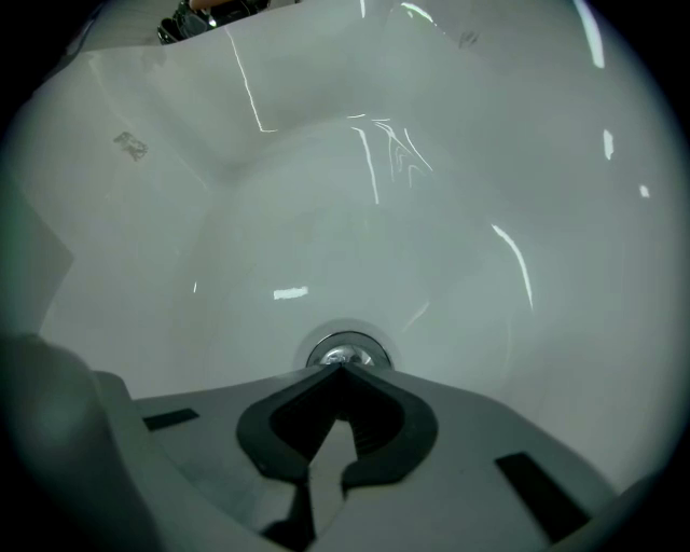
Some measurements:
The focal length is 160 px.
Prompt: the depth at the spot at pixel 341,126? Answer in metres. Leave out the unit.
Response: 0.334

